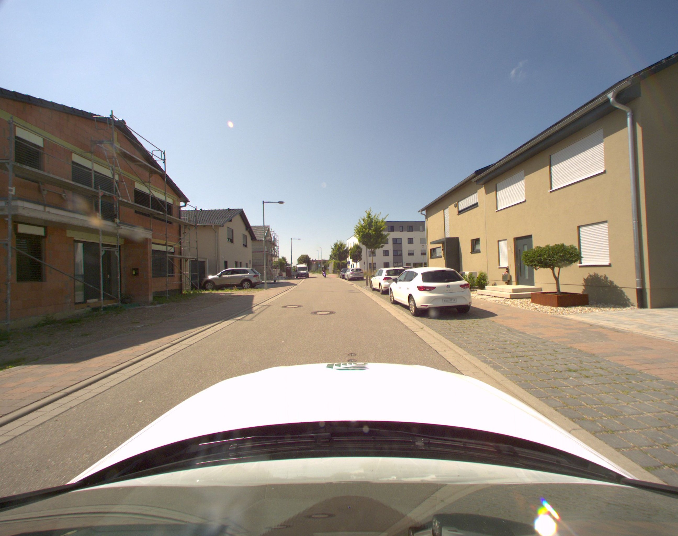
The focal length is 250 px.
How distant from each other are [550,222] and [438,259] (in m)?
10.4

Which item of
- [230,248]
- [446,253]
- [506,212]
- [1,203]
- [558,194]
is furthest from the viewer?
[230,248]

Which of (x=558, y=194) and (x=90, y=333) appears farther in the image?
(x=558, y=194)

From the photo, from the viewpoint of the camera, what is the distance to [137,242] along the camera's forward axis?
11.2 m

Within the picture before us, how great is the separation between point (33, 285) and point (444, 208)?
20.8 metres

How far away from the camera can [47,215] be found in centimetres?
721

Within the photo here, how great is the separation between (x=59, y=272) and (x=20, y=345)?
3.86m

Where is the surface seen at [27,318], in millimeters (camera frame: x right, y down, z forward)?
(-9313, 1513, 7472)

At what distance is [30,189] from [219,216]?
15350 millimetres

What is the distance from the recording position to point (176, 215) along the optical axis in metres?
15.3

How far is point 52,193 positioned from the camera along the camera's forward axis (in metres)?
8.31

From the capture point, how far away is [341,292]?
630 inches

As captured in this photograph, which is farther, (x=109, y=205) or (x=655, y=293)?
(x=109, y=205)

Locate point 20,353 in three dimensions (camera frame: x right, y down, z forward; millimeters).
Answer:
(-6542, 1725, 5126)

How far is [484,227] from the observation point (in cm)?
1404

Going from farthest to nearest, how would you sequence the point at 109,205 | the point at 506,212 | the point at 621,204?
1. the point at 506,212
2. the point at 109,205
3. the point at 621,204

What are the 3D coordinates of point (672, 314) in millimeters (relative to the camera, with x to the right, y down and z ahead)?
(7777, 1130, 6010)

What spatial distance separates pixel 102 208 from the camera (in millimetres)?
10218

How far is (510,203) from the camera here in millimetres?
12063

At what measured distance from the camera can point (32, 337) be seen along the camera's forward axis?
636cm

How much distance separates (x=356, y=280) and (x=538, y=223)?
20292 mm

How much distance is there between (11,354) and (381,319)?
8.09 m

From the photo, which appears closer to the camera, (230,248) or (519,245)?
(519,245)
